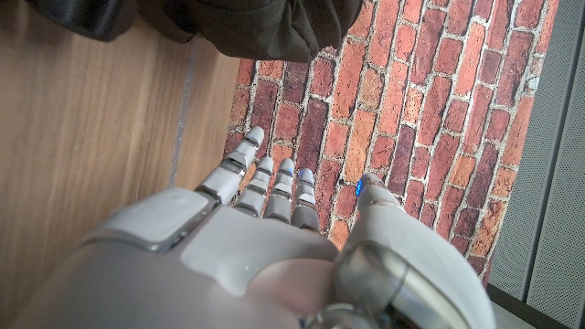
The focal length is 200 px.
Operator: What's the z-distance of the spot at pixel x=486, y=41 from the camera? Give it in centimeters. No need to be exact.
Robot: It's roughly 58cm from the lens.
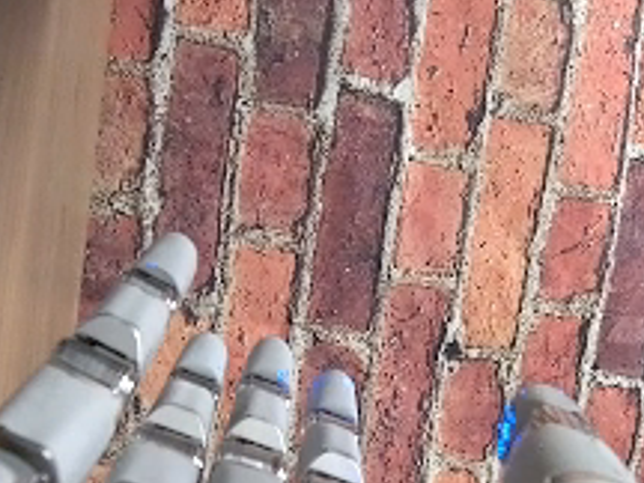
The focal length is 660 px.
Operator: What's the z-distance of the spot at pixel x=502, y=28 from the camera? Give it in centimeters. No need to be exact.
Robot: It's roughly 62cm from the lens.
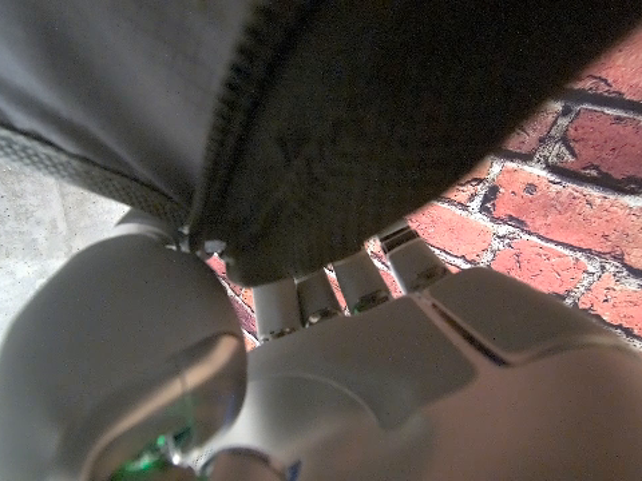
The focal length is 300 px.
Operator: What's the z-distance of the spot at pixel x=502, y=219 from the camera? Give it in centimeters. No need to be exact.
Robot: It's roughly 41cm from the lens.
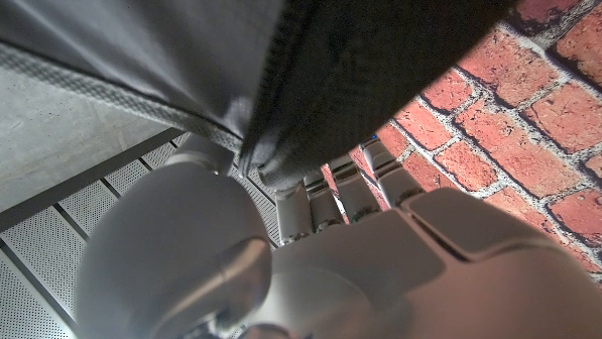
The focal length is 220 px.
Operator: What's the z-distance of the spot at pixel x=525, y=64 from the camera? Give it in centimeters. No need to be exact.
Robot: It's roughly 31cm from the lens.
